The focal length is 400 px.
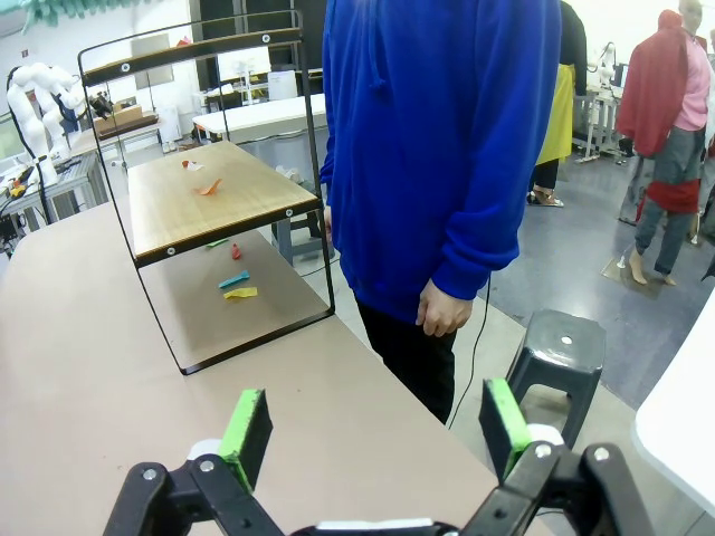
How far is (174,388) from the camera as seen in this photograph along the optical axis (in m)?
0.421

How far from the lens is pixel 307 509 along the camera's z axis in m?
0.301

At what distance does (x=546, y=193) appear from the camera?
2.881 metres

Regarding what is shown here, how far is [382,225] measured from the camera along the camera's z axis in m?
0.591

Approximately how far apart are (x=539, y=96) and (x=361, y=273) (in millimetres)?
396

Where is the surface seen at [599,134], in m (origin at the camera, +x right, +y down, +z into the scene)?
(2.810, -1.677, 3.882)

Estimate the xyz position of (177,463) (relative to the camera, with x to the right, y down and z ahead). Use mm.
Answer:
(-177, 181, 335)

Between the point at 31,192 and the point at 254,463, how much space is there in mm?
2275

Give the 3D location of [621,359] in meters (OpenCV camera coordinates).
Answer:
(1.151, 0.352, 1.468)

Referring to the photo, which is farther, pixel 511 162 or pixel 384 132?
pixel 384 132

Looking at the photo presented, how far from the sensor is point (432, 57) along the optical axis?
0.422m

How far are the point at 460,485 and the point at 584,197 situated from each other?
3.350 m

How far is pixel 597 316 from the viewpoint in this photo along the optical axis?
1725 mm

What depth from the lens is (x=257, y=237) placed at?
721 millimetres

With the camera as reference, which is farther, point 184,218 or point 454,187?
point 454,187

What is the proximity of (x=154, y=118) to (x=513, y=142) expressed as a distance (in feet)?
7.341

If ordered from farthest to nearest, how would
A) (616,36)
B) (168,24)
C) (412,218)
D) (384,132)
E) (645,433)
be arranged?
(168,24), (616,36), (412,218), (384,132), (645,433)

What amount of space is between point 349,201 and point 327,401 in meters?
0.336

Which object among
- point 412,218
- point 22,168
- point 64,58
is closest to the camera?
point 412,218

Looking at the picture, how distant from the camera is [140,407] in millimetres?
394

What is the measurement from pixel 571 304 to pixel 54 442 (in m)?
2.064

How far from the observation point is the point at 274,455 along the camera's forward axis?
1.143 feet
